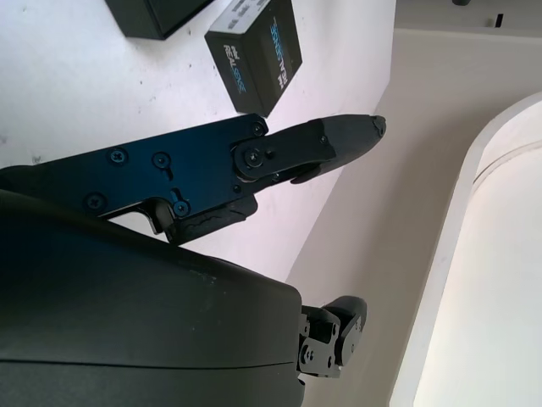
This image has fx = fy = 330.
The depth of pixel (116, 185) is 7 centimeters.
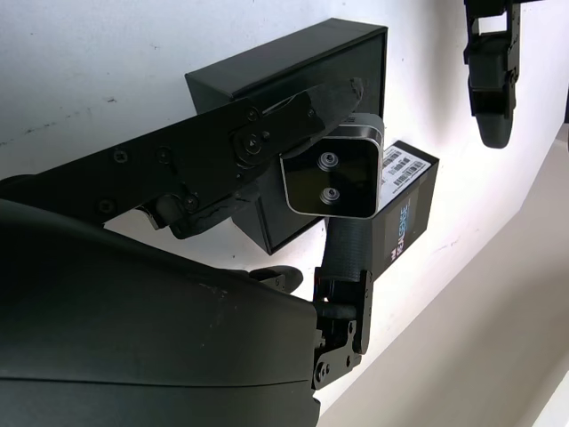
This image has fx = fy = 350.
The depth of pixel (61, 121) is 13 centimeters.
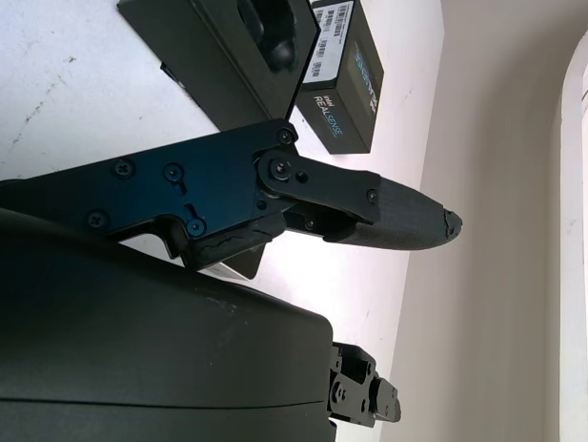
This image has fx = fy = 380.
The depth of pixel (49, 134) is 14 centimeters.
